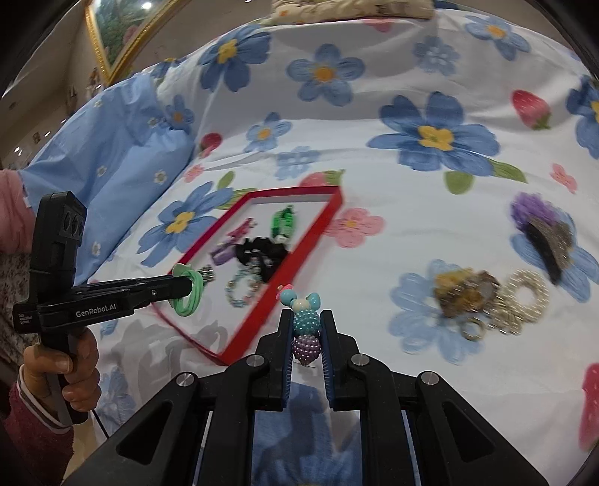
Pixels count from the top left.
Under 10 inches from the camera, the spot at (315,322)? Yes
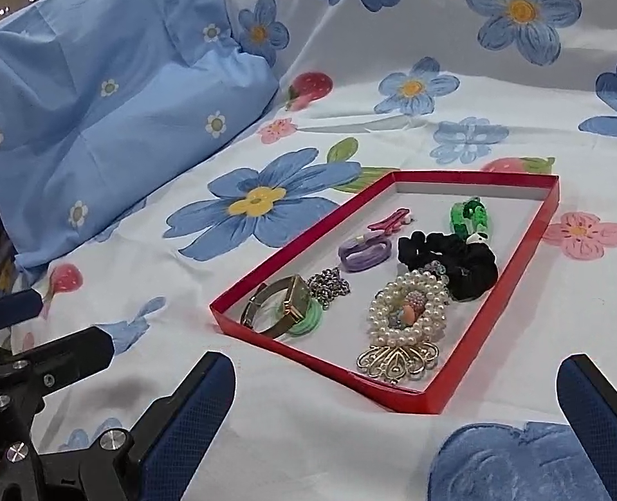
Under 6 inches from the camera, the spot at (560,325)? No
